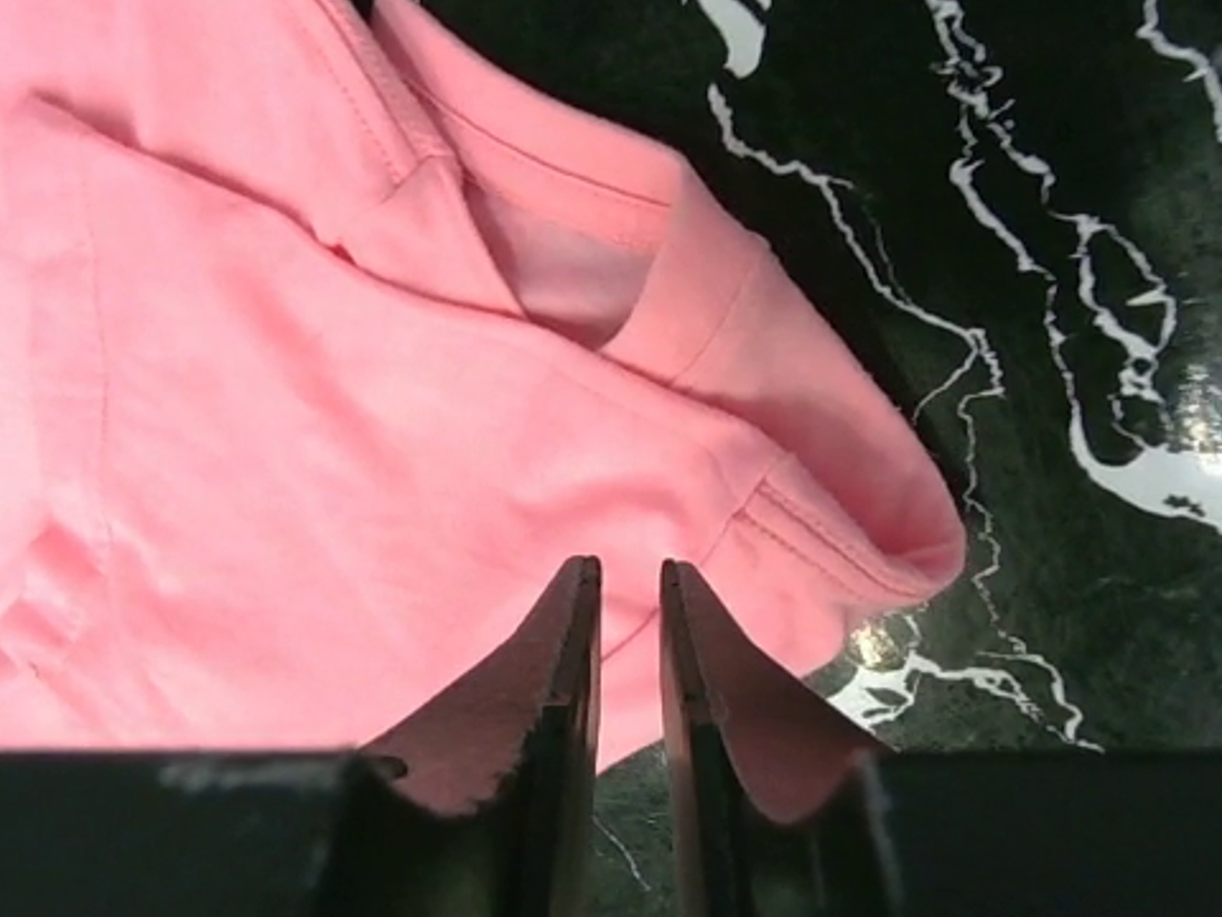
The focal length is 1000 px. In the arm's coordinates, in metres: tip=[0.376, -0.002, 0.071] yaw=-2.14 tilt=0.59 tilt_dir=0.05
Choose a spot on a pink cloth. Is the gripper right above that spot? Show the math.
Pink cloth: pixel (309, 332)
Spot straight below the gripper: (715, 466)
Gap right in the image ≈ -0.094 m
Gap up in the image ≈ 0.016 m
Image right, in the arm's axes = (cos(yaw), sin(yaw)) = (cos(-2.14), sin(-2.14)) = (-0.539, -0.842)
Image up, in the arm's axes = (-sin(yaw), cos(yaw)) = (0.842, -0.539)
Move = gap right * image right + gap up * image up = -0.094 * (-0.539, -0.842) + 0.016 * (0.842, -0.539) = (0.064, 0.071) m
Goal = tip + move = (0.376, -0.002) + (0.064, 0.071) = (0.440, 0.069) m
Distance to move = sqrt(0.064^2 + 0.071^2) = 0.096 m
Lined up (within 0.02 m)? 0.096 >= 0.02, so no
